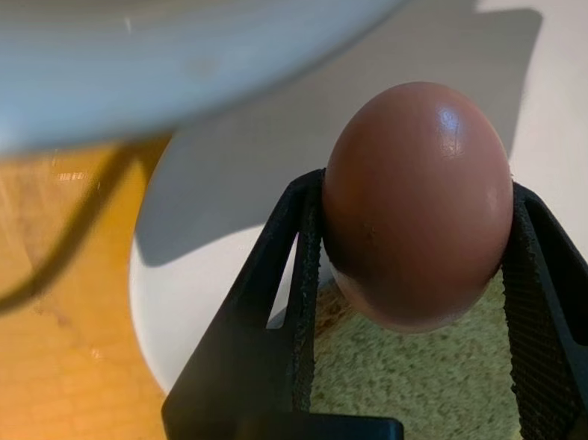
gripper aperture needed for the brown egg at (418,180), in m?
The brown egg at (418,180) measures 0.041 m across.
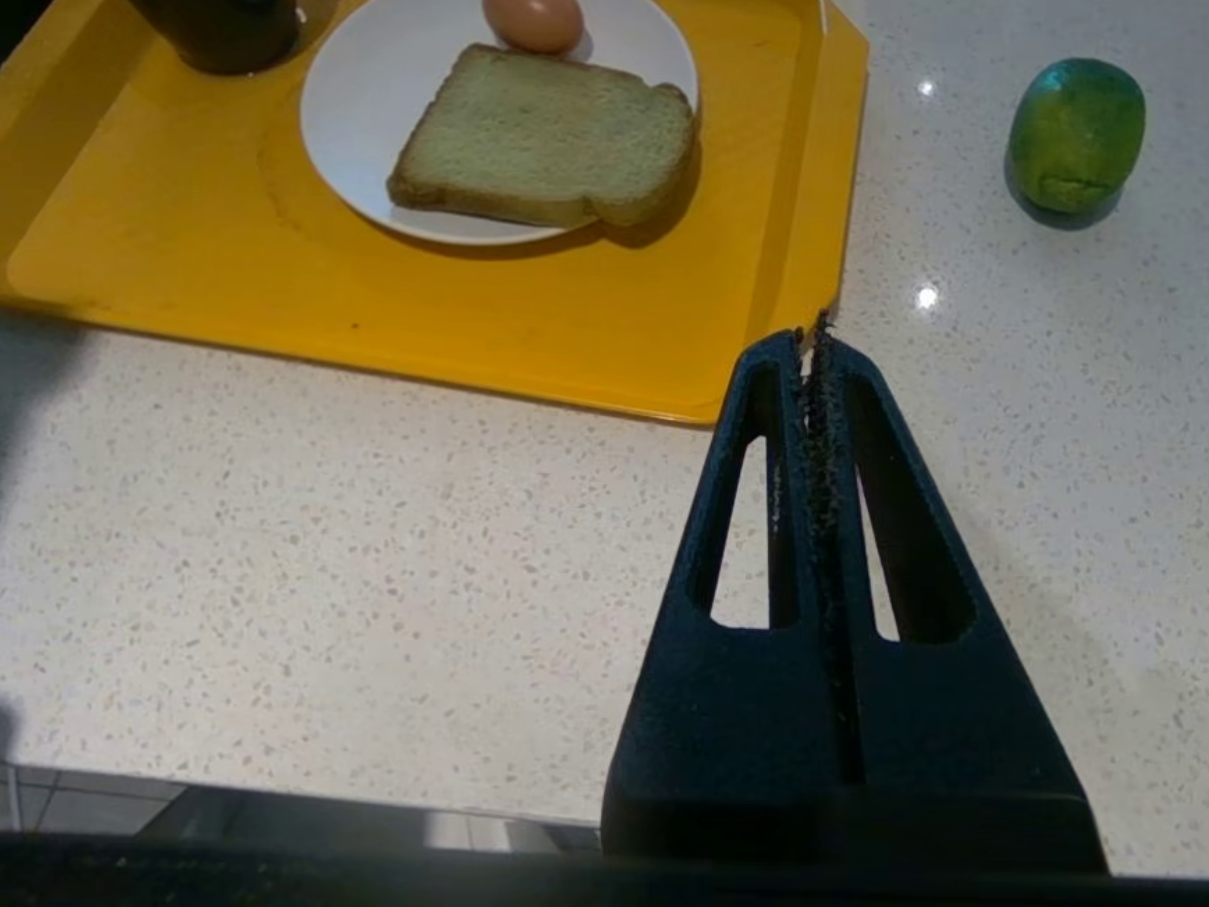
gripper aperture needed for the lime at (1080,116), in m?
The lime at (1080,116) measures 0.059 m across.
